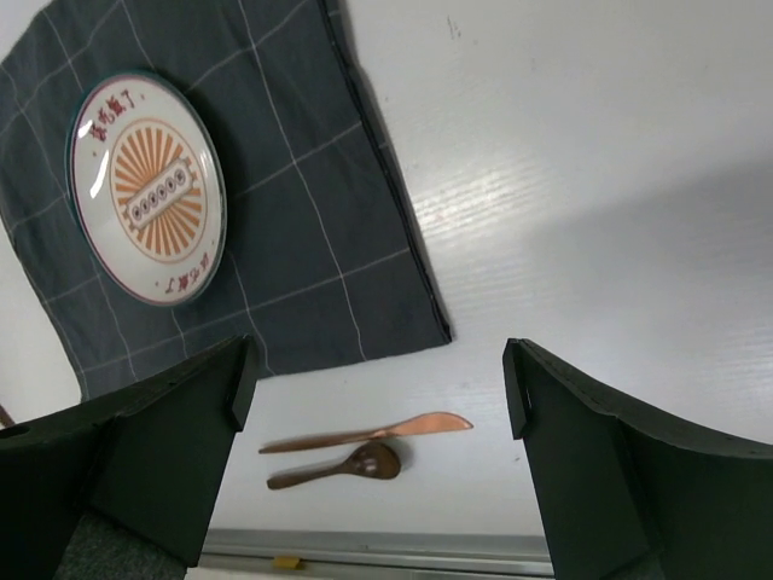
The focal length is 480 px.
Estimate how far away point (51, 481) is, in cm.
6.6
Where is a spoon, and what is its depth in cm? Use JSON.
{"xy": [375, 462], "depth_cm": 36.0}
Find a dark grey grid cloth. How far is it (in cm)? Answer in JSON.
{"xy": [320, 277], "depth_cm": 35.8}
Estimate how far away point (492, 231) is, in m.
0.294
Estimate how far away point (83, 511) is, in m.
0.072
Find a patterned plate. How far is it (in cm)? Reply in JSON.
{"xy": [143, 168], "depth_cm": 41.3}
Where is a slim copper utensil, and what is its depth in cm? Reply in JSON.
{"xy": [433, 422], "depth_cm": 34.8}
